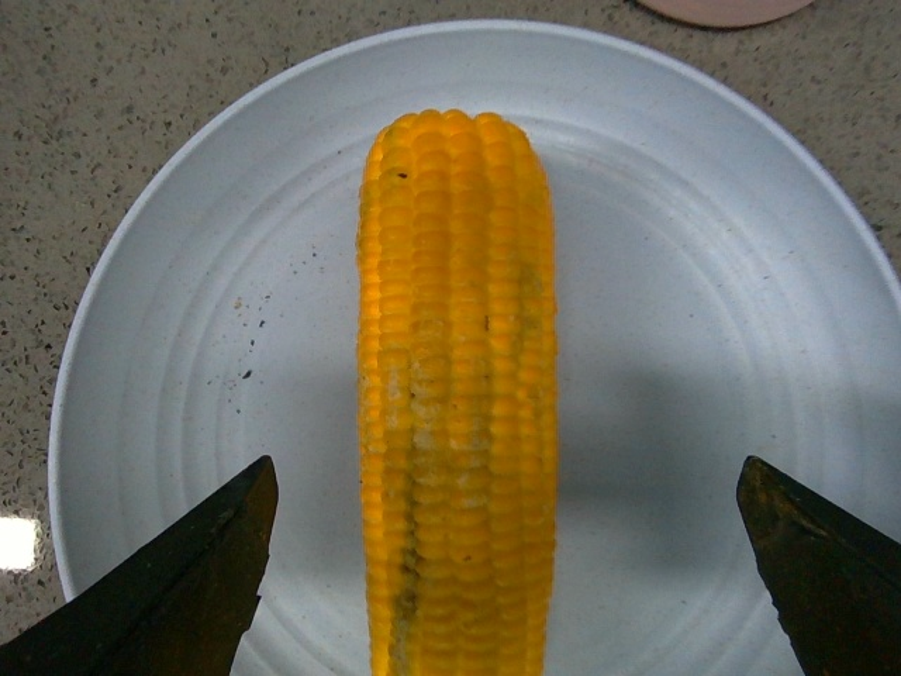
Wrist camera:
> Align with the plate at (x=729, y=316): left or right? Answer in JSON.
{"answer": "right"}
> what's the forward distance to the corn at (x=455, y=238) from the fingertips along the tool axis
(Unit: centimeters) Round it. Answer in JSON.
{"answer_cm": 4}
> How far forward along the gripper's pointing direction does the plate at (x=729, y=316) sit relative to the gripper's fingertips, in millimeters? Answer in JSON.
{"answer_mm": 70}
